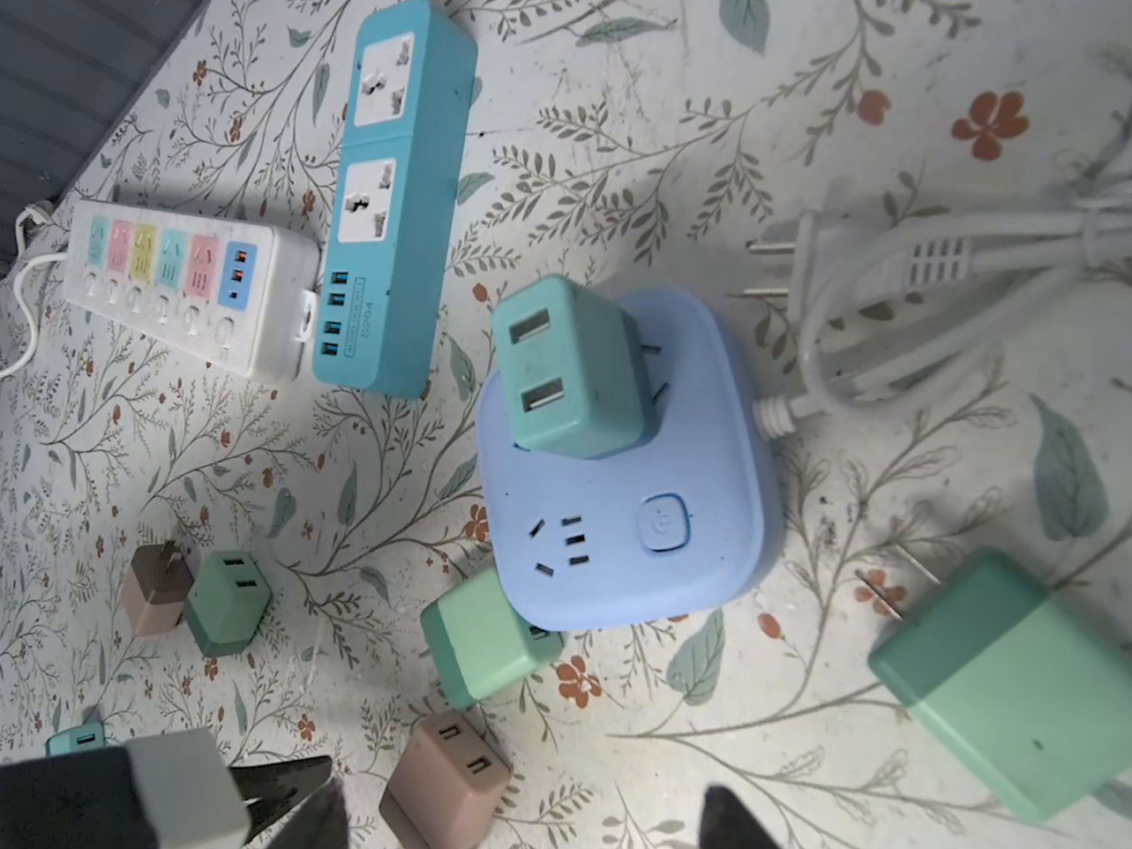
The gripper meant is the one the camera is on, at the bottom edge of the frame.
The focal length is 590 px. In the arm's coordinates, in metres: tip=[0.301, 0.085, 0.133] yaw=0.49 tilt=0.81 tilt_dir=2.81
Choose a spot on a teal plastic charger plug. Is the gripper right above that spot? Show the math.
Teal plastic charger plug: pixel (486, 645)
Where the gripper would land: (736, 672)
Error right in the image ≈ -0.086 m
Error up in the image ≈ 0.005 m
Image right, in the arm's axes = (cos(yaw), sin(yaw)) = (cos(0.49), sin(0.49)) = (0.882, 0.471)
Image up, in the arm's axes = (-sin(yaw), cos(yaw)) = (-0.471, 0.882)
Move = error right × image right + error up × image up = -0.086 × (0.882, 0.471) + 0.005 × (-0.471, 0.882) = (-0.078, -0.036) m
Target = tip + move = (0.301, 0.085) + (-0.078, -0.036) = (0.223, 0.049) m
Length of the move = √((-0.078)² + (-0.036)²) = 0.086 m
Lined up (within 0.02 m)? 0.086 ≥ 0.02, so no
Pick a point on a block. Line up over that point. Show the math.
Block: pixel (157, 579)
Where the gripper would land: (736, 672)
Error right in the image ≈ -0.364 m
Error up in the image ≈ 0.019 m
Image right, in the arm's axes = (cos(yaw), sin(yaw)) = (cos(0.49), sin(0.49)) = (0.882, 0.471)
Image up, in the arm's axes = (-sin(yaw), cos(yaw)) = (-0.471, 0.882)
Move = error right × image right + error up × image up = -0.364 × (0.882, 0.471) + 0.019 × (-0.471, 0.882) = (-0.330, -0.155) m
Target = tip + move = (0.301, 0.085) + (-0.330, -0.155) = (-0.029, -0.070) m
Length of the move = √((-0.330)² + (-0.155)²) = 0.365 m
Already lined up (within 0.02 m)? 0.365 ≥ 0.02, so no
